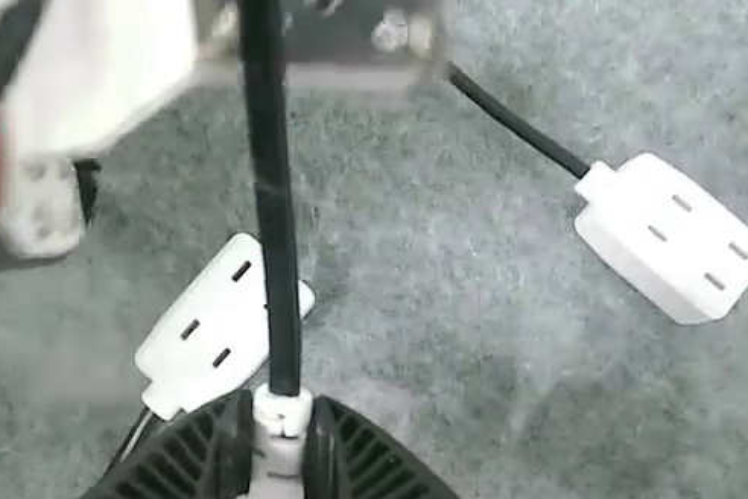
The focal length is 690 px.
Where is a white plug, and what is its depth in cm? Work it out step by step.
Position in the image: (649, 221)
Opposite edges: (588, 172), (739, 296)
Apparent size = √((739 − 588)² + (296 − 172)²) = 195 px
True size ≈ 5.7 cm
Depth = focal length × true size ÷ apparent size = 690 × 5.7 ÷ 195 = 20.2 cm
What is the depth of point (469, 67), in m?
0.234
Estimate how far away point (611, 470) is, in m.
0.218
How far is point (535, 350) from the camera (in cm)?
22.2
